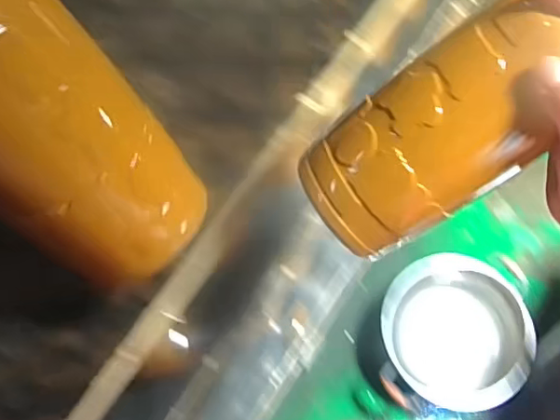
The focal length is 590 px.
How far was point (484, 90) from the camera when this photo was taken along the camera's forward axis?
277 mm

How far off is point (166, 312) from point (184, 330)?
17.8 centimetres

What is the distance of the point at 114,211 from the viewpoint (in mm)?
281

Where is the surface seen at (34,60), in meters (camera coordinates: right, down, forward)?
(-0.095, -0.059, 0.255)

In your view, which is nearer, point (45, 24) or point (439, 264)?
point (45, 24)

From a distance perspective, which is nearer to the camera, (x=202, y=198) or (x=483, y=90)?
(x=483, y=90)

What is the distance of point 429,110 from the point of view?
0.289 m

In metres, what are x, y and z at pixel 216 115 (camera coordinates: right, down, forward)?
(-0.042, -0.066, 0.427)

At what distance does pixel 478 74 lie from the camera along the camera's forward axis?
0.914 ft

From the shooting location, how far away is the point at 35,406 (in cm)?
34.6

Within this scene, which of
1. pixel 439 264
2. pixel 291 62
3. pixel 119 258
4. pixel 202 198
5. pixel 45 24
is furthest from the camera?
pixel 439 264

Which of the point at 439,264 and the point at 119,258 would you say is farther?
the point at 439,264

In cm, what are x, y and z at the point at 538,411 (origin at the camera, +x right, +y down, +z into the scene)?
(55.2, 43.3, 117.3)

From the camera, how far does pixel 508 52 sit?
0.897ft

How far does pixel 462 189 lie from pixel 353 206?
0.060 meters

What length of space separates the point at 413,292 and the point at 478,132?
1.036m

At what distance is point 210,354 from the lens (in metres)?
0.554

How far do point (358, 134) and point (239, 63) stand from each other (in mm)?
164

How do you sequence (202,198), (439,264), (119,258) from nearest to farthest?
1. (119,258)
2. (202,198)
3. (439,264)

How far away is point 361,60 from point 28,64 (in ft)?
0.829

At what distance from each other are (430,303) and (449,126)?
3.479ft

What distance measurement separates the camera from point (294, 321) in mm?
1114

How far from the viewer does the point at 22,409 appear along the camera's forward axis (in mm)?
346
